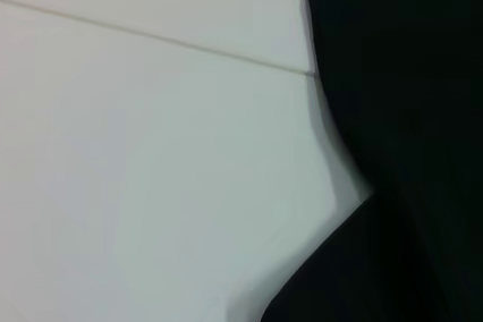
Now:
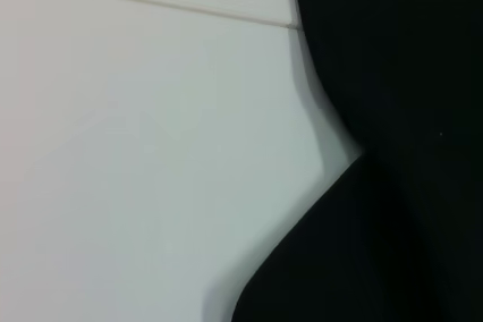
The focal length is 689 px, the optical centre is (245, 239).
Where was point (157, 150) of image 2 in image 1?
[189, 179]
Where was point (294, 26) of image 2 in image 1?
[311, 74]
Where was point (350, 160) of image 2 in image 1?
[362, 197]
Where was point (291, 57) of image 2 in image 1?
[309, 101]
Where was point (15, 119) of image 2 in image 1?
[63, 144]
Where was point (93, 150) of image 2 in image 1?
[132, 176]
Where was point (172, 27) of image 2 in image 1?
[203, 69]
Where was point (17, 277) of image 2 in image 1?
[66, 286]
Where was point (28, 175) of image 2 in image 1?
[75, 195]
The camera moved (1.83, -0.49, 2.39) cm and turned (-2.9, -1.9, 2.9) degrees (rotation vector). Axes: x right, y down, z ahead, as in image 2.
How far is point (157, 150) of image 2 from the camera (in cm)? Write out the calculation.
In image 1: (189, 179)
Lens distortion: small
With the camera's turn undone = (189, 179) rotated by (2.9, 1.9, -2.9) degrees = (208, 146)
Parallax in x = 208 - 157 = 51 px
Pixels from centre = 208 - 245 = -37 px
Depth = (focal length · move right - pixels from centre · move ahead) / parallax = (689 · 1.83 - (-37) · 2.39) / 51 = (1260.87 - (-88.43)) / 51 = 1349.3 / 51 = 26.5 cm
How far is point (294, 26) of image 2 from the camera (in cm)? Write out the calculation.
In image 1: (311, 74)
Lens distortion: small
With the camera's turn undone = (311, 74) rotated by (2.9, 1.9, -2.9) degrees = (326, 32)
Parallax in x = 326 - 294 = 32 px
Pixels from centre = 326 - 245 = 81 px
Depth = (focal length · move right - pixels from centre · move ahead) / parallax = (689 · 1.83 - 81 · 2.39) / 32 = (1260.87 - 193.59) / 32 = 1067.28 / 32 = 33.4 cm
